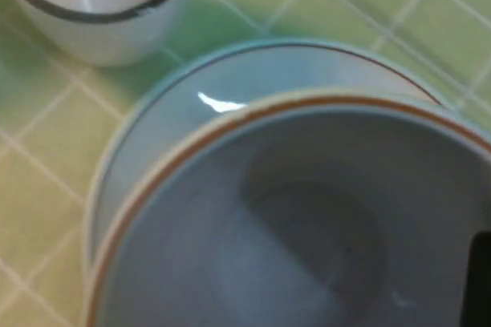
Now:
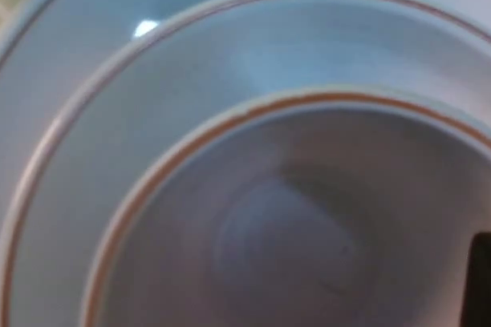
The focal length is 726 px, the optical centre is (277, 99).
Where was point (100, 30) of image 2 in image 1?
[177, 124]
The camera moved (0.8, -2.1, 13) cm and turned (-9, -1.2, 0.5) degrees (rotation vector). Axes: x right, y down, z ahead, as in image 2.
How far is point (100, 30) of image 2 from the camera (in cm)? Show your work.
Match in image 1: (177, 124)
Lens distortion: small
Without the rotation = (177, 124) rotated by (9, 1.2, -0.5) degrees = (192, 10)
Shift in x = 192 - 100 = 92 px
Pixels from centre = 192 - 277 = -85 px
Depth = (focal length * move right - pixels from centre * move ahead) / shift = (726 * 0.8 - (-85) * 13) / 92 = (580.8 - (-1105)) / 92 = 1685.8 / 92 = 18.3 cm
